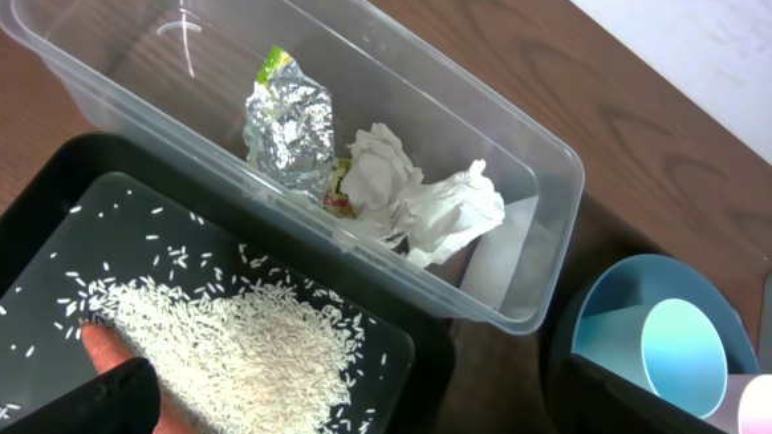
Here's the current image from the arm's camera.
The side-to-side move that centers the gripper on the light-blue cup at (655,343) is 225 millimetres right.
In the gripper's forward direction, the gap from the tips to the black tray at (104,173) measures 186 millimetres.
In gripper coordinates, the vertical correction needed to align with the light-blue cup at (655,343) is 143 millimetres down.
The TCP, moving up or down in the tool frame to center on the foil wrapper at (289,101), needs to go 21 millimetres up.
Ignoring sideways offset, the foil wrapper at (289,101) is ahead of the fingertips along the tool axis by 221 millimetres.
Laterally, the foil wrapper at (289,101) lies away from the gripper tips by 40 millimetres left.
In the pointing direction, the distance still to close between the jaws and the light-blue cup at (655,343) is 174 millimetres.
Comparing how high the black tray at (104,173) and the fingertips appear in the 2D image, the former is higher.
